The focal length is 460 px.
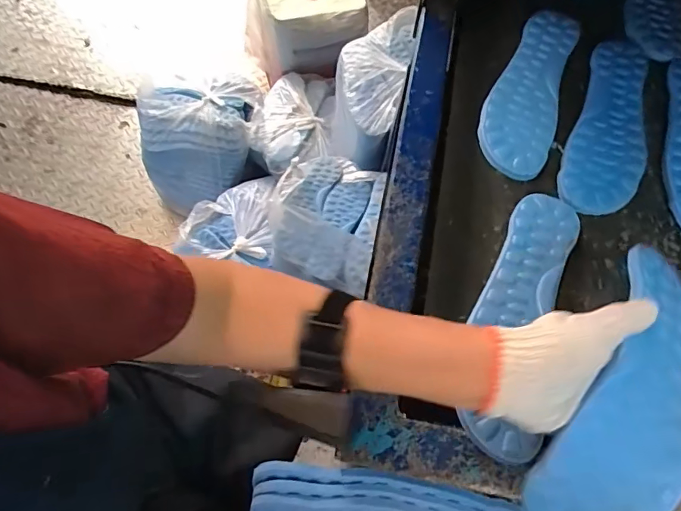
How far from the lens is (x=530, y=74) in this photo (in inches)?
21.82

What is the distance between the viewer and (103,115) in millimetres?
1319

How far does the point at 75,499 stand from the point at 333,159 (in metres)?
0.77

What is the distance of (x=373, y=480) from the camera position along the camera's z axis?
0.42m

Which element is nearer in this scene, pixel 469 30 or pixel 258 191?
pixel 469 30

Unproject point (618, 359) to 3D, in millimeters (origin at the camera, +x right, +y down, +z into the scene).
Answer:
(199, 74, 327)

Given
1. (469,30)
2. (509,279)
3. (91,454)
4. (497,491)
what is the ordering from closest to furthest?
1. (91,454)
2. (497,491)
3. (509,279)
4. (469,30)

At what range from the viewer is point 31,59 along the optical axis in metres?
1.35

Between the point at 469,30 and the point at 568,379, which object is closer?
the point at 568,379

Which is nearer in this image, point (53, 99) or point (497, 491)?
point (497, 491)

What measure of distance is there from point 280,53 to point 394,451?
3.459 ft

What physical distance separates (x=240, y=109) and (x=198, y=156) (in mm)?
157

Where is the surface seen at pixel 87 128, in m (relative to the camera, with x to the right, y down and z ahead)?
(-0.727, -0.365, 1.310)

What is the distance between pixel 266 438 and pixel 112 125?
44.94 inches

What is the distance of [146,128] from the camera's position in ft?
3.53

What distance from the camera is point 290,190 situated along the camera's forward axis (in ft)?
2.98

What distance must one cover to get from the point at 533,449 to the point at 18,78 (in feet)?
5.23

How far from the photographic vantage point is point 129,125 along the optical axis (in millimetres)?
1313

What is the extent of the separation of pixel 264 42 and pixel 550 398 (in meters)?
1.26

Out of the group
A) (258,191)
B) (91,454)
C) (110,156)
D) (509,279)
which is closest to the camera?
(91,454)

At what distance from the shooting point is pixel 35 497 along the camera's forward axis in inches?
9.33

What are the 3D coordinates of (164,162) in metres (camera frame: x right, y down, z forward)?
(-0.426, -0.226, 1.106)

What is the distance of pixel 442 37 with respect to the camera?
566mm
